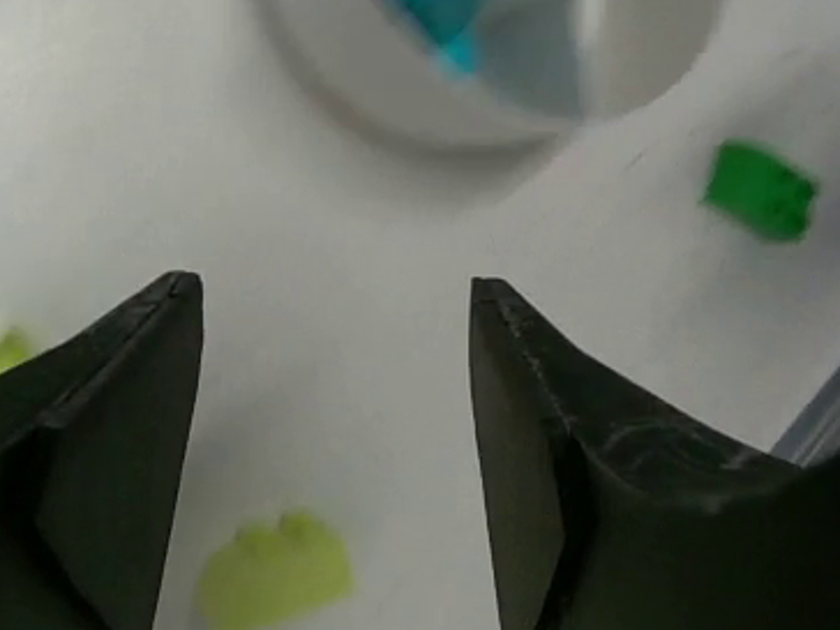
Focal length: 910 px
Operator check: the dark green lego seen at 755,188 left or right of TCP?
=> right
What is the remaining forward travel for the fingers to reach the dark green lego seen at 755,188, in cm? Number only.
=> 18.1
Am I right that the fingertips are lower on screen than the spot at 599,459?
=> no
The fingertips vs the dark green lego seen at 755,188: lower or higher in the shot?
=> lower
